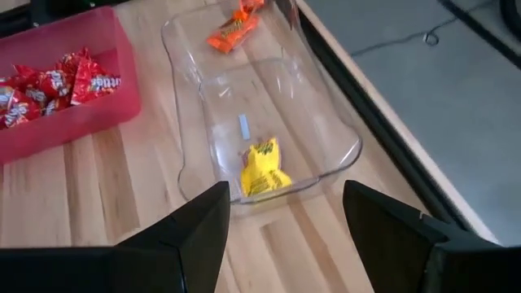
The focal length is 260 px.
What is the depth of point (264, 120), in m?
0.377
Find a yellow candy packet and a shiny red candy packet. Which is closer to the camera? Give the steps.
Yellow candy packet: pixel (263, 176), depth ≈ 30.8 cm
Shiny red candy packet: pixel (96, 84), depth ≈ 39.5 cm
Compare the depths: 30.8 < 39.5
Closer to the camera: yellow candy packet
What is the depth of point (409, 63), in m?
1.438
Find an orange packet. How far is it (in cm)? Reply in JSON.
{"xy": [226, 37], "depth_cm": 43.2}
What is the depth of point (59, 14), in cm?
48.9
